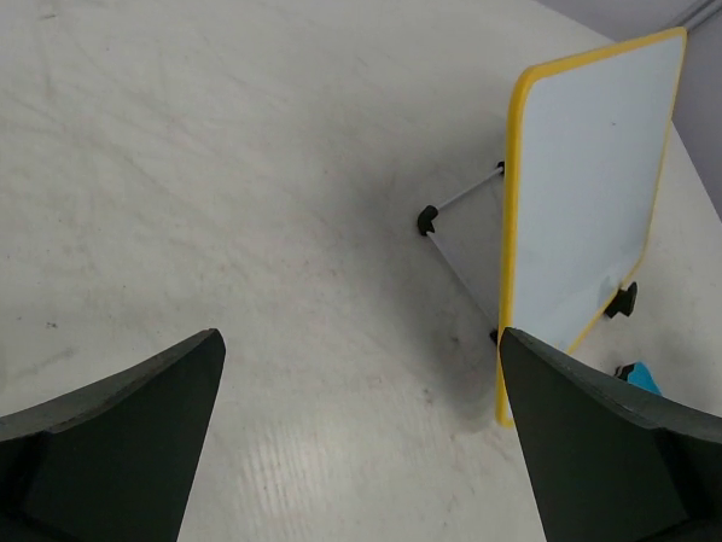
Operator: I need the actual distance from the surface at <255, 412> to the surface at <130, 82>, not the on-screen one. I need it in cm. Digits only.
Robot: 21
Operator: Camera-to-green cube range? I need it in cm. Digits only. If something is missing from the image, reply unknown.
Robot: unknown
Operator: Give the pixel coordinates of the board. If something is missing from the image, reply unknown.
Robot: <591, 187>
